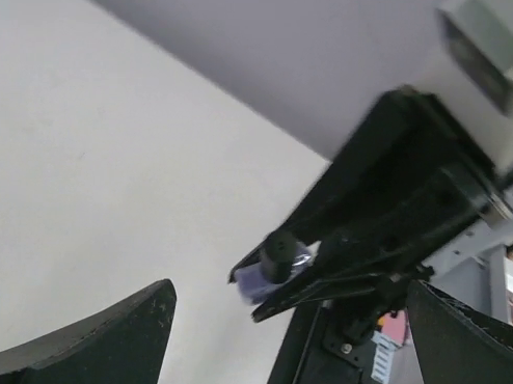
Sideways distance, fingertips to the black cap located at (276,251)? Answer: About 0.006 m left.
Quick check: fingertips to the black cap located at (276,251), along the approach axis, how far? Answer: 0.036 m.
